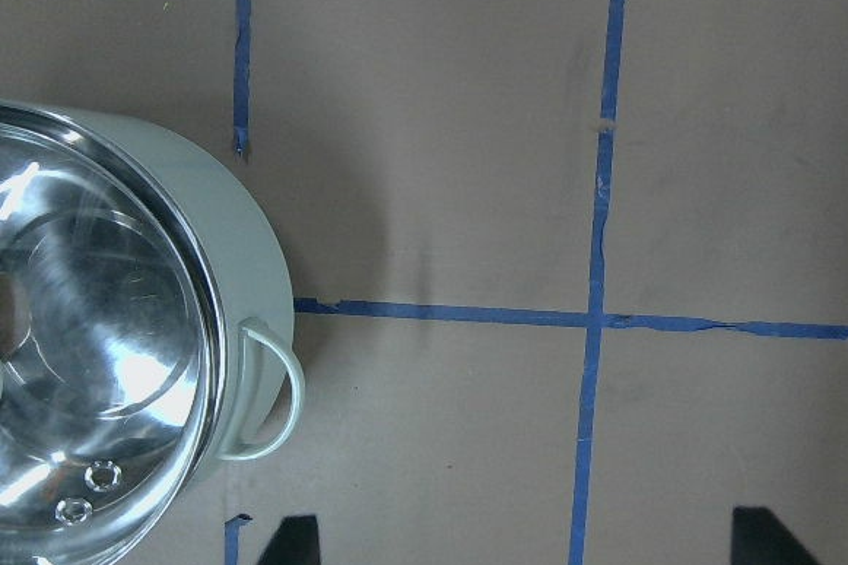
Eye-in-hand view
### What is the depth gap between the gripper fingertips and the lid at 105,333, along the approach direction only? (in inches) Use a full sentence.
In the gripper's forward direction, the gap from the tips to the lid at 105,333 measures 10.7in.

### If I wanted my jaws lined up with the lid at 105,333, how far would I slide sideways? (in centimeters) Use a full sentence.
The side offset from the fingertips to the lid at 105,333 works out to 24.4cm to the left.

